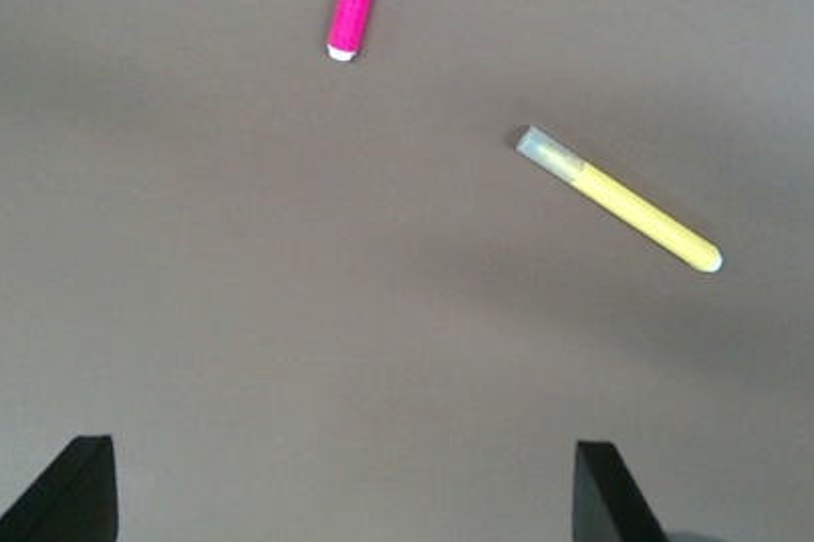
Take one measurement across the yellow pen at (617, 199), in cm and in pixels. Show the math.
Real span ≈ 13.6 cm
Endpoints: (522, 136), (720, 267)
Apparent span = √((720 - 522)² + (267 - 136)²) = 237 px
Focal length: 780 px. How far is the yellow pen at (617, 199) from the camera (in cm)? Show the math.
Distance = focal length × real span / apparent span = 780 × 13.6 / 237 = 44.8 cm
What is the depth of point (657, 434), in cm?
48.1
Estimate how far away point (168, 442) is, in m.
0.505
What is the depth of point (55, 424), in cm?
50.5
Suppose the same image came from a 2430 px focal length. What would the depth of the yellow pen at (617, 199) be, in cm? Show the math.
Distance = focal length × real span / apparent span = 2430 × 13.6 / 237 = 139.4 cm
